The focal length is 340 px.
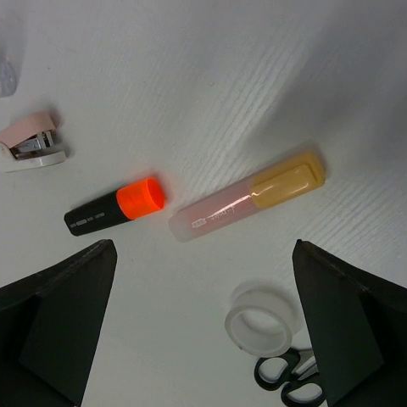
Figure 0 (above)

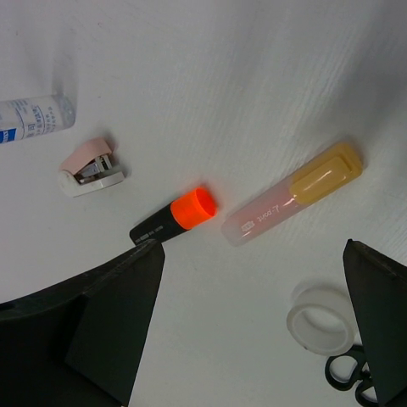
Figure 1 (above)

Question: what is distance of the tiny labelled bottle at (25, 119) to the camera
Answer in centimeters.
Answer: 26.6 cm

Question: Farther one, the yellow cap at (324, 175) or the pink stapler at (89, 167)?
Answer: the pink stapler

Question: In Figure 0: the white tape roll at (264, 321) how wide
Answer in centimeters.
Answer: 4.7 cm

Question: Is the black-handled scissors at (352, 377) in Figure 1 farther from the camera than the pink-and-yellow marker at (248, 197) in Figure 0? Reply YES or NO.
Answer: YES

